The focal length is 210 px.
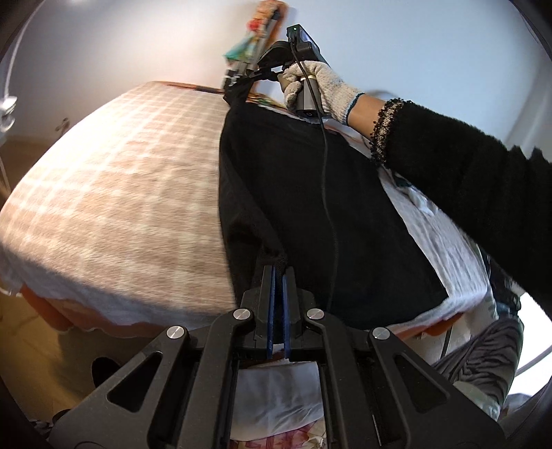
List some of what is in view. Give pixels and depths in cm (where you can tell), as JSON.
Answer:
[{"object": "small black knit garment", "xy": [311, 193]}, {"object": "beige-and-white checked bedspread", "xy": [121, 166], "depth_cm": 21.3}]

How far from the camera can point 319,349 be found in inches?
2.56

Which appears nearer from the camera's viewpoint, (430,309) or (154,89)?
(430,309)

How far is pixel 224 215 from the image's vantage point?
0.660 feet

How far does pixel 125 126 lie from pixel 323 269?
38.1 centimetres

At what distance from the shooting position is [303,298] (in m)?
0.093

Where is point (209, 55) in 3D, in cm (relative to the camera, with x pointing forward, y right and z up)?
(48.7, -20.8, 50.0)

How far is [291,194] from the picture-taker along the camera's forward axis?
28.6 cm

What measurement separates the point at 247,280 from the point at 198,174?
0.161 meters

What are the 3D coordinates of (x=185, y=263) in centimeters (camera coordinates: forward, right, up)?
(17.2, -8.1, -3.9)

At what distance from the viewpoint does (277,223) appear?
0.239 metres

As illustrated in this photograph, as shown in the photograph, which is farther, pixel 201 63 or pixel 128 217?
pixel 201 63

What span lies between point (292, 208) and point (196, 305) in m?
0.167

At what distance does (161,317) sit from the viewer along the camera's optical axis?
0.147 metres

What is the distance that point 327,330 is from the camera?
6.9 centimetres

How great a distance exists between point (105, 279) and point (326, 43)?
0.758 metres

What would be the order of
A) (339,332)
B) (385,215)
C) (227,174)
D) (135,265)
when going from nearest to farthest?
1. (339,332)
2. (135,265)
3. (227,174)
4. (385,215)

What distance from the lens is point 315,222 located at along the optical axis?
27.2 centimetres
